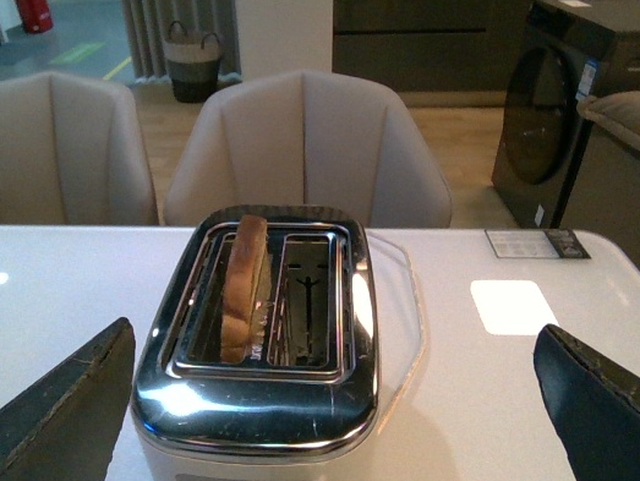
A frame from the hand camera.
Please report how much more distance separates the camera from the spot at pixel (428, 466) than from the spot at pixel (184, 272). Reply in plain English. The gap is 7.8 centimetres.
Range to the spot at pixel (424, 167)? Reply in plain English. 85.4 centimetres from the camera.
Does the spot at pixel (540, 242) appear deeper in the image than the spot at pixel (318, 76)? Reply YES or NO. NO.
Note to self: check how much farther the spot at pixel (427, 476) is from the camera than the spot at pixel (173, 474). Reply in plain English. That's about 17.1 centimetres.
What is the Euclidean distance between the spot at pixel (424, 167) and the spot at pixel (318, 76)? Reply in plain English. Just about 25.4 centimetres.
